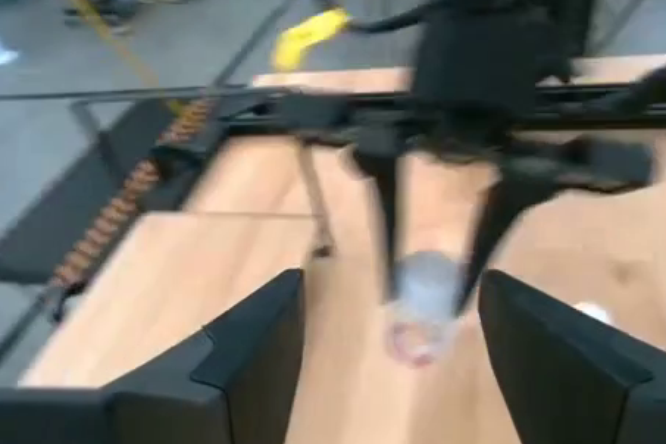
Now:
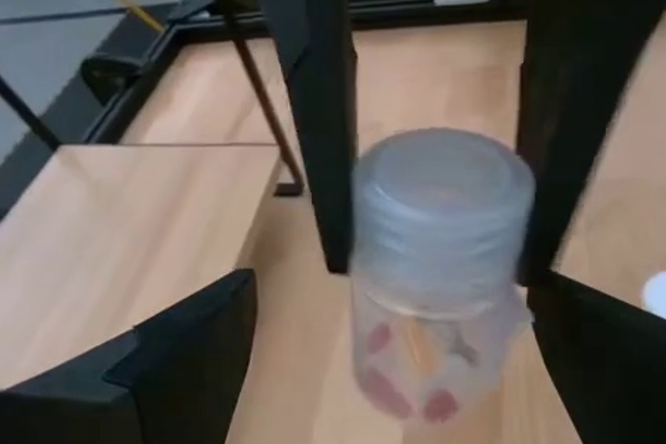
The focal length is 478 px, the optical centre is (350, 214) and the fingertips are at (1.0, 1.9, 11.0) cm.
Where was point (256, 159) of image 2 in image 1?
[301, 227]
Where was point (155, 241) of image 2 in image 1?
[227, 284]
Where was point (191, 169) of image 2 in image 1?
[252, 233]
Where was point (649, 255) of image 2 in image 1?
[573, 293]
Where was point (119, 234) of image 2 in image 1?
[199, 278]
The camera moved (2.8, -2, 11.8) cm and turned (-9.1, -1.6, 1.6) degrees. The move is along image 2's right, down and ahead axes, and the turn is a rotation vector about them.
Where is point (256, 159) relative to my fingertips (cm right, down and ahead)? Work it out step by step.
Match in image 1: (301, 227)
Lens distortion: small
With the camera's turn undone = (301, 227) rotated by (9.1, 1.6, -1.6) degrees = (313, 152)
Shift in x = 313 − 256 = 57 px
Pixels from centre = 313 − 350 = -37 px
Depth = (focal length × move right − pixels from centre × move ahead) ÷ shift = (478 × 2.8 − (-37) × 11.8) ÷ 57 = (1338.4 − (-436.6)) ÷ 57 = 1775 ÷ 57 = 31.1 cm
Right of the camera = (x − centre x) × depth ÷ focal length = (256 − 350) × 31.1 ÷ 478 = -6.1 cm
Down from the camera = (y − centre y) × depth ÷ focal length = (159 − 214) × 31.1 ÷ 478 = -3.6 cm
From the fingertips = (right, down, depth) − fingertips = (-6.1, -3.6, 31.1) − (1.0, 1.9, 11.0) = (-7.1, -5.5, 20.1) cm
Between the fingers? no
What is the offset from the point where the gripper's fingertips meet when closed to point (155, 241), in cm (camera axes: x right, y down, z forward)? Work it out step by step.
Match in image 1: (227, 284)
Lens distortion: small
With the camera's turn undone = (227, 284) rotated by (9.1, 1.6, -1.6) degrees = (243, 211)
Shift in x = 243 − 155 = 88 px
Pixels from centre = 243 − 350 = -107 px
Depth = (focal length × move right − pixels from centre × move ahead) ÷ shift = (478 × 2.8 − (-107) × 11.8) ÷ 88 = (1338.4 − (-1262.6)) ÷ 88 = 2601 ÷ 88 = 29.6 cm
Right of the camera ≈ -12.2 cm
Down from the camera ≈ 1.7 cm
From the fingertips = (right, down, depth) − fingertips = (-12.2, 1.7, 29.6) − (1.0, 1.9, 11.0) = (-13.2, -0.2, 18.6) cm
Between the fingers? no
